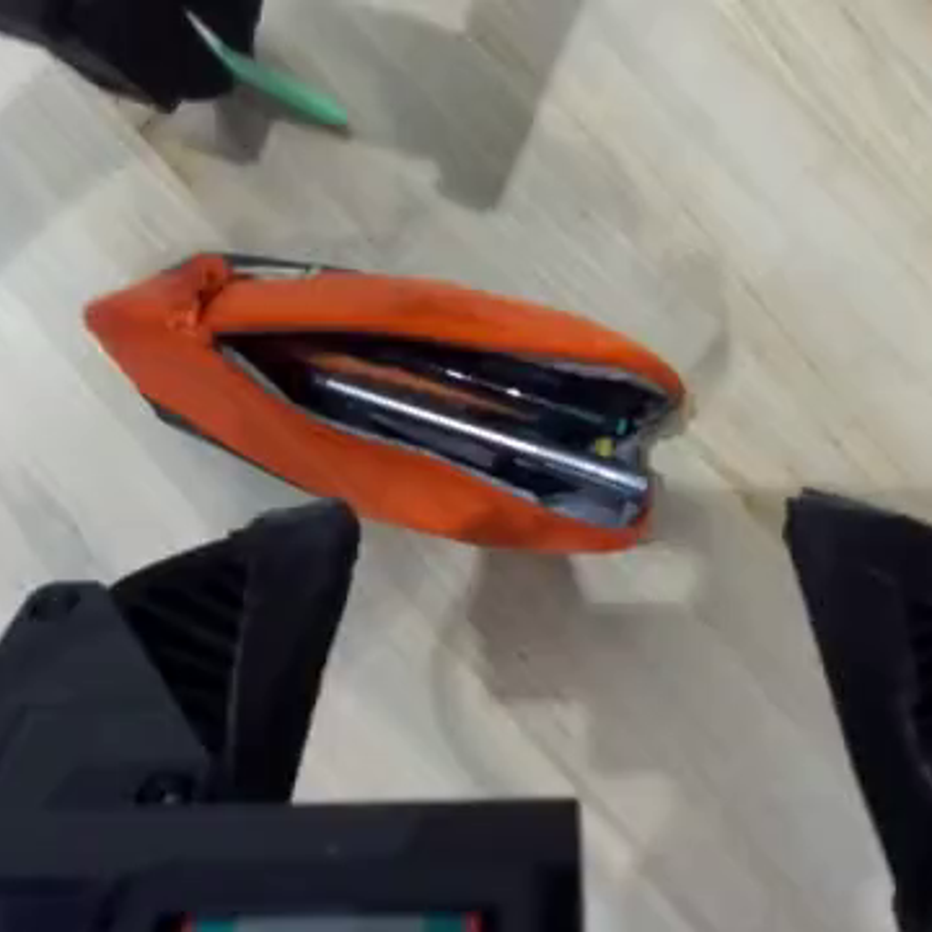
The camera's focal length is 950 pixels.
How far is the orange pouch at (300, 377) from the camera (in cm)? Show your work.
Real size ≈ 21.9 cm
Edge pixels: (88, 328), (643, 456)
Size in pixels = √((643 − 88)² + (456 − 328)²) = 570 px
Depth = focal length × real size / size in pixels = 950 × 21.9 / 570 = 36.5 cm
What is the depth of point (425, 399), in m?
0.375
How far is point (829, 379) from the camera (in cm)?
40.5
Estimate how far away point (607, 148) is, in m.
0.415
